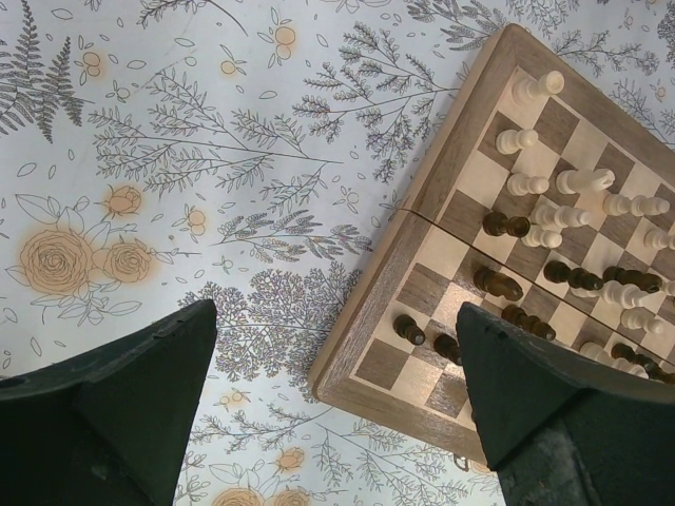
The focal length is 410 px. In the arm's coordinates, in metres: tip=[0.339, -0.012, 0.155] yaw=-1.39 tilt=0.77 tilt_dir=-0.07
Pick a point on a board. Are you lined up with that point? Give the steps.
Board: at (369, 373)
Spot straight below the gripper: (288, 258)
Offset right in the image ≈ 0.054 m
Offset up in the image ≈ -0.079 m
Image right, in the arm's axes = (cos(yaw), sin(yaw)) = (cos(-1.39), sin(-1.39)) = (0.180, -0.984)
Image up, in the arm's axes = (-sin(yaw), cos(yaw)) = (0.984, 0.180)
Move = offset right × image right + offset up × image up = 0.054 × (0.180, -0.984) + (-0.079) × (0.984, 0.180) = (-0.068, -0.067) m
New position = tip + move = (0.339, -0.012) + (-0.068, -0.067) = (0.271, -0.079) m
Length of the move = √((-0.068)² + (-0.067)²) = 0.095 m
Lined up (within 0.02 m)? 0.095 ≥ 0.02, so no
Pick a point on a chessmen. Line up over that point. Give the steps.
Chessmen: at (498, 226)
Spot straight below the gripper: (288, 258)
Offset right in the image ≈ 0.137 m
Offset up in the image ≈ 0.025 m
Image right, in the arm's axes = (cos(yaw), sin(yaw)) = (cos(-1.39), sin(-1.39)) = (0.180, -0.984)
Image up, in the arm's axes = (-sin(yaw), cos(yaw)) = (0.984, 0.180)
Move = offset right × image right + offset up × image up = 0.137 × (0.180, -0.984) + 0.025 × (0.984, 0.180) = (0.049, -0.130) m
New position = tip + move = (0.339, -0.012) + (0.049, -0.130) = (0.388, -0.142) m
Length of the move = √(0.049² + (-0.130)²) = 0.139 m
Lined up to begin with (within 0.02 m)? 0.139 ≥ 0.02, so no
